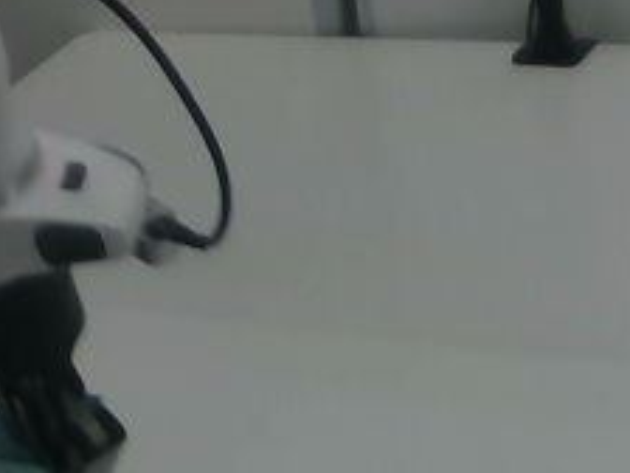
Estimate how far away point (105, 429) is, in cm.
86.0
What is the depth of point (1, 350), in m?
0.836
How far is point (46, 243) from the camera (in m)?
0.793
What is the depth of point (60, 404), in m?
0.860
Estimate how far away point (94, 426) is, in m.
0.859
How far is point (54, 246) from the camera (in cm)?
79.4
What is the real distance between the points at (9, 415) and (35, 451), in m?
0.030
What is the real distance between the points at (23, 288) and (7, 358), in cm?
4.0
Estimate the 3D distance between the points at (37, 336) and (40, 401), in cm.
4.3
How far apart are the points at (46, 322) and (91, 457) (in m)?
0.078
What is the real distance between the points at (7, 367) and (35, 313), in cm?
3.2
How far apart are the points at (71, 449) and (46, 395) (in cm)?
3.1
